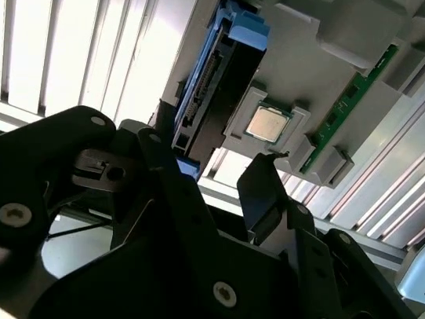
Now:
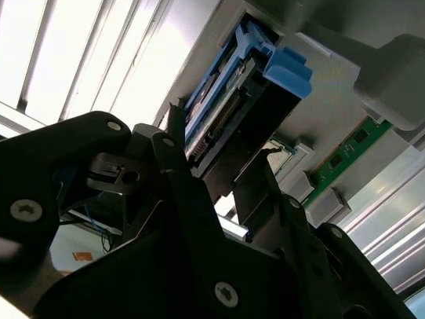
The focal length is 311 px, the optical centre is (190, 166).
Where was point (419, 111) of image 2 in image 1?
[372, 48]
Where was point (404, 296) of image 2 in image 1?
[423, 244]
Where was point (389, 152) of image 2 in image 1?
[383, 104]
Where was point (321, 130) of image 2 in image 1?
[315, 92]
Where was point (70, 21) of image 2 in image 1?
[72, 28]
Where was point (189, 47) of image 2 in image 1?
[181, 34]
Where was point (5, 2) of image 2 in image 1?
[15, 21]
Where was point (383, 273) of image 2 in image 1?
[399, 225]
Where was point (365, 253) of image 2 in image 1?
[378, 207]
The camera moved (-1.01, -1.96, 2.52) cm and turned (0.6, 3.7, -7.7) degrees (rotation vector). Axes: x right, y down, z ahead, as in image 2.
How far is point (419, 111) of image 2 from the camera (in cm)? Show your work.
Match in image 1: (372, 48)
Lens distortion: small
With the camera's turn undone = (372, 48) rotated by (-0.6, -3.7, 7.7) degrees = (359, 79)
Disparity in x = 359 - 419 = -60 px
Pixels from centre = 359 - 190 = 169 px
Depth = (focal length × move right - pixels from centre × move ahead) / disparity = (311 × (-1.01) - 169 × 2.52) / (-60) = (-314.11 - 425.88) / (-60) = -739.99 / (-60) = 12.3 cm
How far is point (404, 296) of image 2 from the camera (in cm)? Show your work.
Match in image 1: (423, 244)
Lens distortion: small
With the camera's turn undone = (423, 244) rotated by (-0.6, -3.7, 7.7) degrees = (382, 272)
Disparity in y = 272 - 296 = -24 px
Pixels from centre = 272 - 166 = 106 px
Depth = (focal length × move down - pixels from centre × move ahead) / disparity = (311 × (-1.96) - 106 × 2.52) / (-24) = (-609.56 - 267.12) / (-24) = -876.68 / (-24) = 36.5 cm
